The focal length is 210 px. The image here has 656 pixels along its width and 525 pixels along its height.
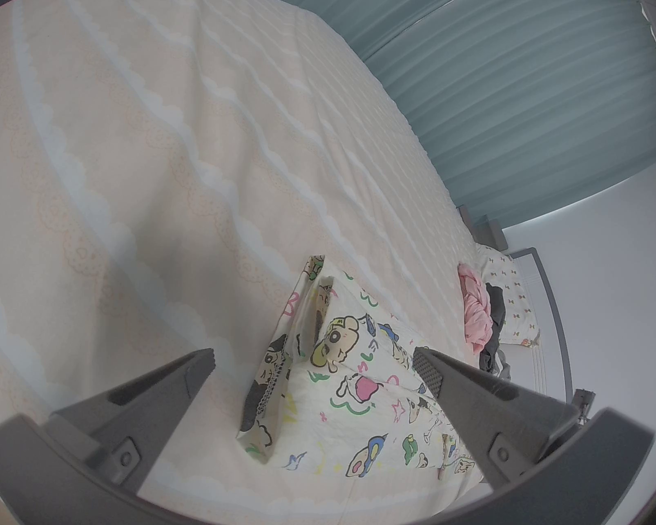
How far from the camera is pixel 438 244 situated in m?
0.555

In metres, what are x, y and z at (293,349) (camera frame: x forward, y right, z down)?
(0.136, -0.022, 0.059)

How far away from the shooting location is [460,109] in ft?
3.214

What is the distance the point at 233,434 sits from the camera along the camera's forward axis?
97 mm

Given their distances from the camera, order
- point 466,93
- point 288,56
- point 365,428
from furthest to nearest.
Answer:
point 466,93 > point 288,56 > point 365,428

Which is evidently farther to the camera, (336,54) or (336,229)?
(336,54)

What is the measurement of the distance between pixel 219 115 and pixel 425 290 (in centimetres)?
39.4

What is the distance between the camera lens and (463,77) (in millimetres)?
830

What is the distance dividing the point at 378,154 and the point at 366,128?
0.071 meters

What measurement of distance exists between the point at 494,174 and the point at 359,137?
1490 mm

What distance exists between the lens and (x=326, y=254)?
0.199 m

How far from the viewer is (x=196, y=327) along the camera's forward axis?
102 mm

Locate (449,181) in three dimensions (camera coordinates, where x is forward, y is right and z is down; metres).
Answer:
(1.375, 0.901, -0.581)

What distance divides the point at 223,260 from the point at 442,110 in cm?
150.3

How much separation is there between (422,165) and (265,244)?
0.857 metres

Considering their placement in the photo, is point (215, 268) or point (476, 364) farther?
point (476, 364)

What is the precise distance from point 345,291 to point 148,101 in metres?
0.205

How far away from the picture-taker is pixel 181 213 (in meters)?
0.108

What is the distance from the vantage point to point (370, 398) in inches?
6.03

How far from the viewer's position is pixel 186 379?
0.064 metres

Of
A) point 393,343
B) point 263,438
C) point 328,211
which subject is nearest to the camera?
point 263,438

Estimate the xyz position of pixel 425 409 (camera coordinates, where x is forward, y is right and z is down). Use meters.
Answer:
(0.219, 0.121, 0.181)

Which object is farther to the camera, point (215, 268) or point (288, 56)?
point (288, 56)
